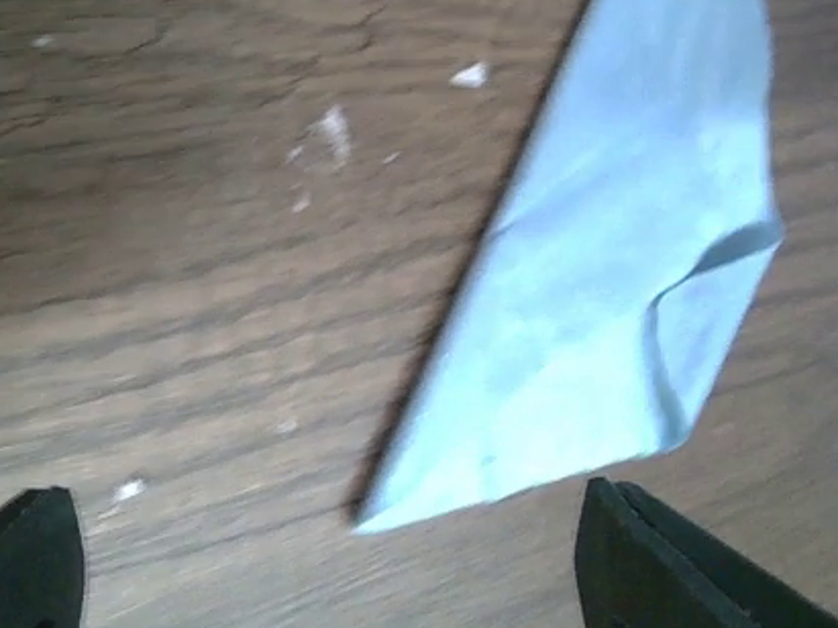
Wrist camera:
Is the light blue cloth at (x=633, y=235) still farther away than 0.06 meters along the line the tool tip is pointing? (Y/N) Y
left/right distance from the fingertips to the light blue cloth Right: 0.079 meters
